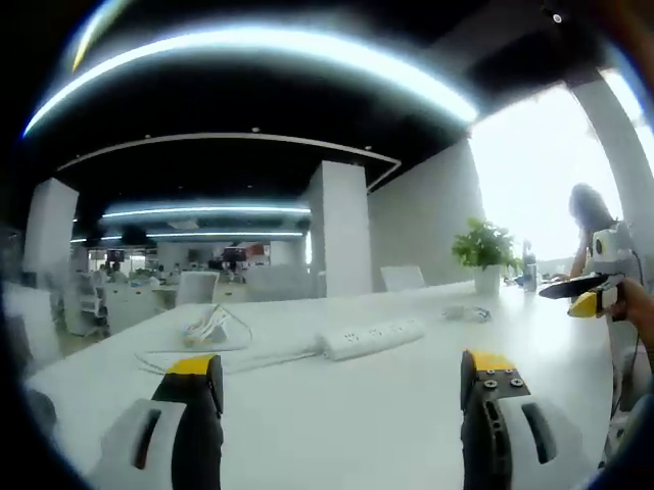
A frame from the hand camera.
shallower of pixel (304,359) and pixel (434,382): pixel (434,382)
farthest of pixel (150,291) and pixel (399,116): pixel (399,116)
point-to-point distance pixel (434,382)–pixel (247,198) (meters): 4.6
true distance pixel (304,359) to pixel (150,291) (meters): 2.4
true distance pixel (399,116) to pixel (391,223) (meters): 1.7
